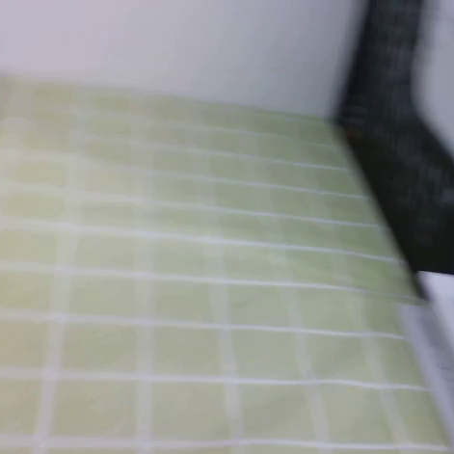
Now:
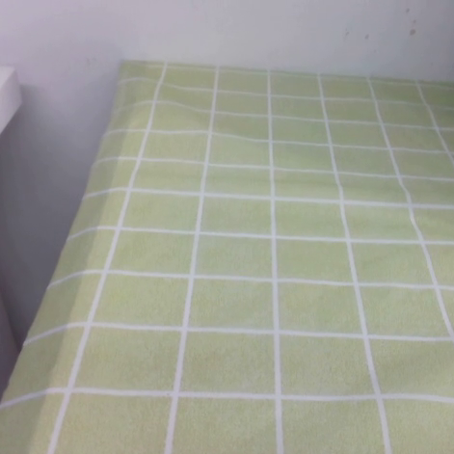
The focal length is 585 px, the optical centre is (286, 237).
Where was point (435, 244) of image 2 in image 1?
[298, 285]
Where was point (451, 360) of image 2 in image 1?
[306, 401]
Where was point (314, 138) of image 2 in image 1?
[190, 169]
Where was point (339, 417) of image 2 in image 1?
out of view
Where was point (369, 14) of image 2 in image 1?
[247, 50]
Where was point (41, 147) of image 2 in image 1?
out of view
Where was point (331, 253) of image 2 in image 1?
[201, 294]
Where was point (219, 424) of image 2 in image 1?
out of view
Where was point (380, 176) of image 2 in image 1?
[251, 214]
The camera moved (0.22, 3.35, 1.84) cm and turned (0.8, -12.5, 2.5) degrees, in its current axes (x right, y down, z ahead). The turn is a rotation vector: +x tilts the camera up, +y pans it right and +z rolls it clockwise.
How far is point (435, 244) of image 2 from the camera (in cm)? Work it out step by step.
Match in image 1: (298, 285)
Lens distortion: small
Corrected for the turn = (298, 285) rotated by (-0.8, 12.5, -2.5) degrees = (431, 291)
Shift in y = 291 − 244 = 47 px
Pixels from centre = 291 − 237 = 54 px
Depth = (focal length × move down − pixels from centre × move ahead) / shift = (585 × 3.35 − 54 × 1.84) / 47 = (1959.75 − 99.36) / 47 = 1860.39 / 47 = 39.6 cm
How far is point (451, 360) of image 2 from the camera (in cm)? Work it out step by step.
Match in image 1: (306, 401)
Lens distortion: small
Corrected for the turn = (306, 401) rotated by (-0.8, 12.5, -2.5) degrees = (445, 412)
Shift in y = 412 − 360 = 52 px
Pixels from centre = 412 − 237 = 175 px
Depth = (focal length × move down − pixels from centre × move ahead) / shift = (585 × 3.35 − 175 × 1.84) / 52 = (1959.75 − 322) / 52 = 1637.75 / 52 = 31.5 cm
